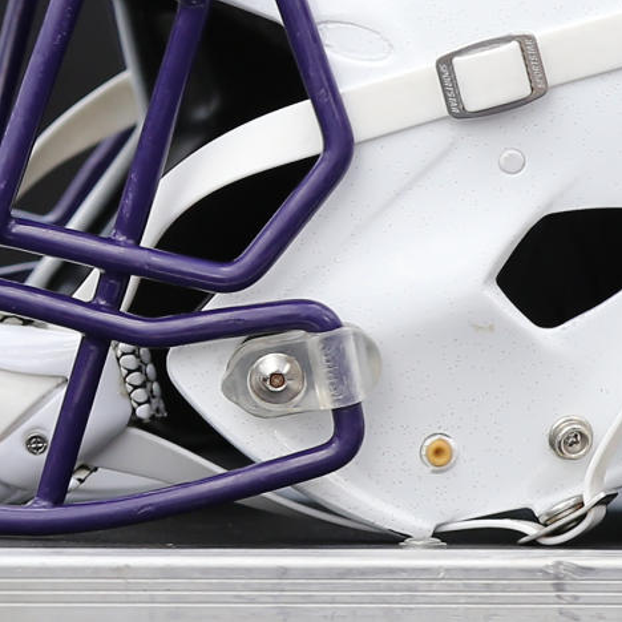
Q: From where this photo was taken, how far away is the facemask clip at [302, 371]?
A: approx. 849 millimetres
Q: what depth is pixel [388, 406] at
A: approx. 859 millimetres
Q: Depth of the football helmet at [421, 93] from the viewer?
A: approx. 852 millimetres
